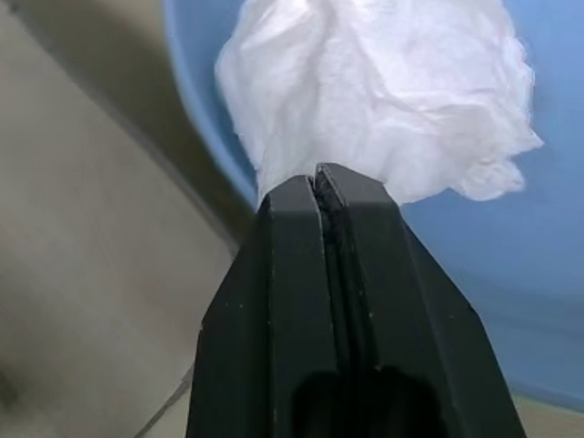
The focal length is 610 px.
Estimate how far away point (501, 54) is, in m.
0.122
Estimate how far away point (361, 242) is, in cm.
7.0
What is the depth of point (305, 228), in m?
0.074
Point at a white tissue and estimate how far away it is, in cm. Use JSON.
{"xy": [374, 59], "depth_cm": 11.3}
